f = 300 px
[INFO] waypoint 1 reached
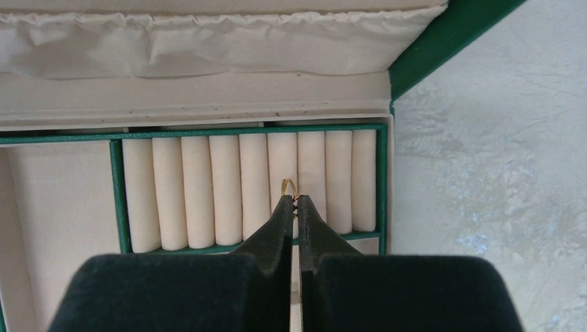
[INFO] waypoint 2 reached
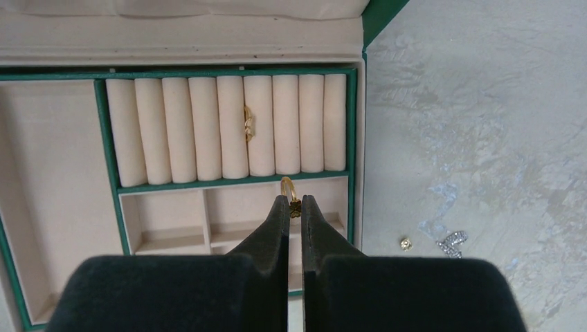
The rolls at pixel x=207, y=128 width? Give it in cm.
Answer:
Close to 1.5 cm.
